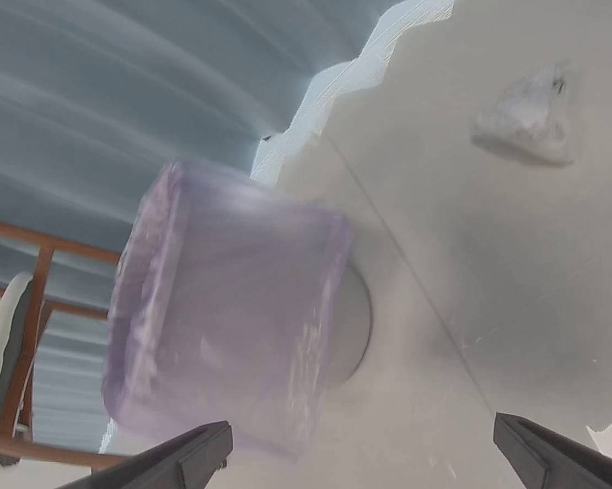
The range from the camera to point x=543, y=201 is 20.7 centimeters.
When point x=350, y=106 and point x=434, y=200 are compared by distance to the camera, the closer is point x=434, y=200.
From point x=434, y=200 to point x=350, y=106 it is 29.8 centimeters.
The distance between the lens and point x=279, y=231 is 20.3 centimeters.
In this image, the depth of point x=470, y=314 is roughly 23.0 centimeters.
